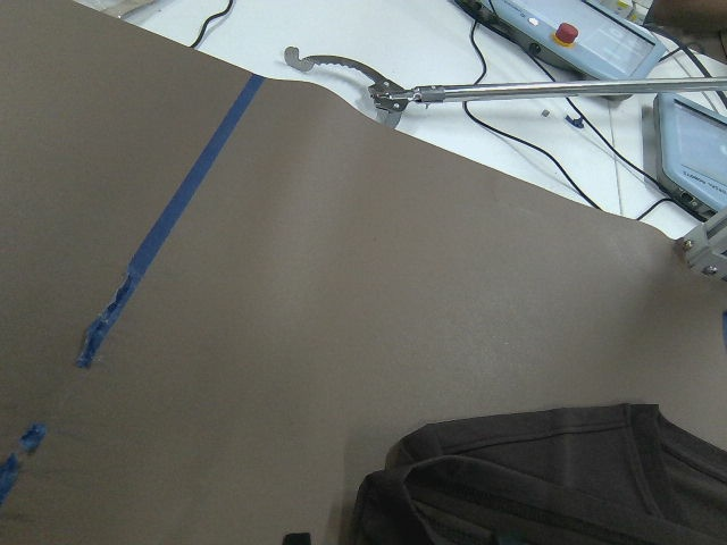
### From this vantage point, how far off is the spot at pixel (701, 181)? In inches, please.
25.7 inches

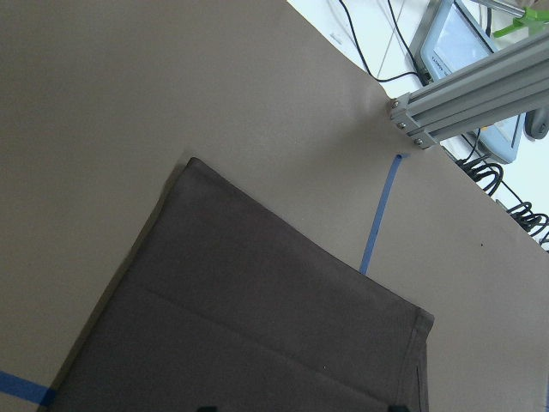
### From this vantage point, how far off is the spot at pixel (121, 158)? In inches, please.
11.7 inches

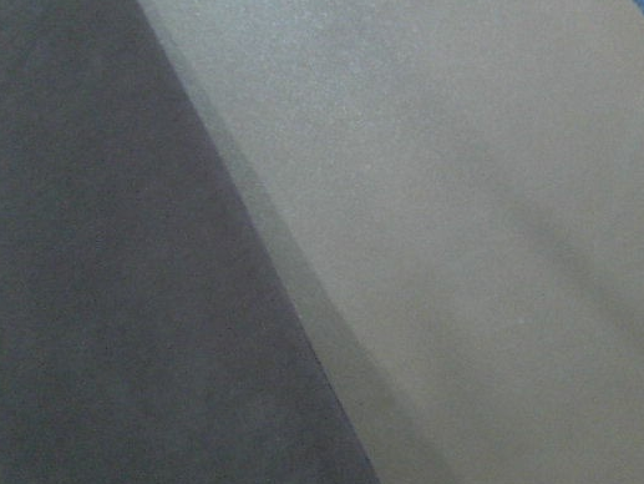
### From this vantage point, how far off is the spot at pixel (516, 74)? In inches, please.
7.4 inches

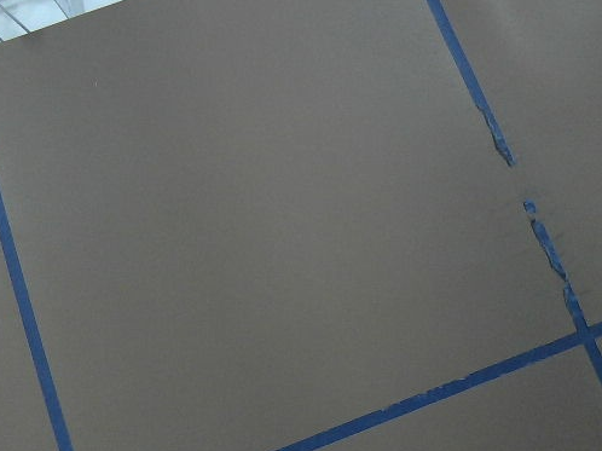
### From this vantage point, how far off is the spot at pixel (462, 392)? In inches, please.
17.0 inches

